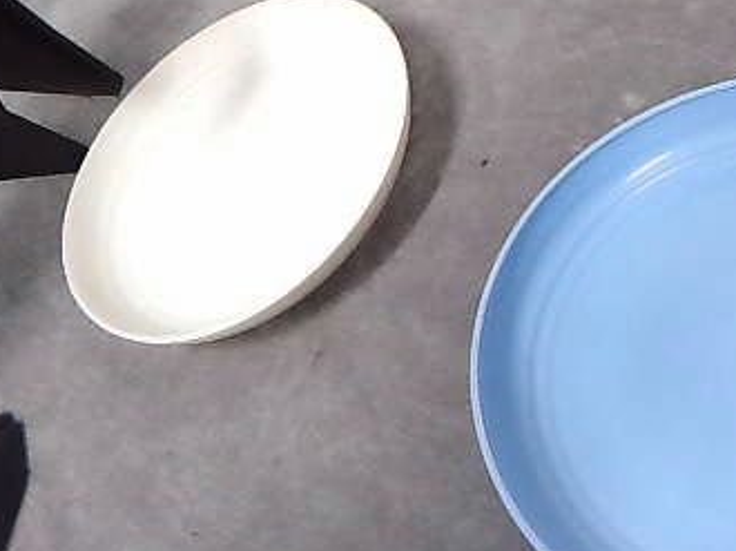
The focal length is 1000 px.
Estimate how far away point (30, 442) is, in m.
0.485
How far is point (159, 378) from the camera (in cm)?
46.7
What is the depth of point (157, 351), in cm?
47.7
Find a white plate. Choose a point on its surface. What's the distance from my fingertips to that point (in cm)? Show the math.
Where the fingertips would meet: pixel (402, 443), depth ≈ 12.3 cm
White plate: pixel (239, 170), depth ≈ 51.1 cm
Forward = object depth - fingertip depth = 51.1 - 12.3 = 38.8 cm
Right of the fingertips ≈ -8.0 cm
Down from the fingertips ≈ -4.6 cm
Total distance = sqrt(forward^2 + right^2 + down^2) = sqrt(38.8^2 + (-8.0)^2 + (-4.6)^2) = 39.9 cm
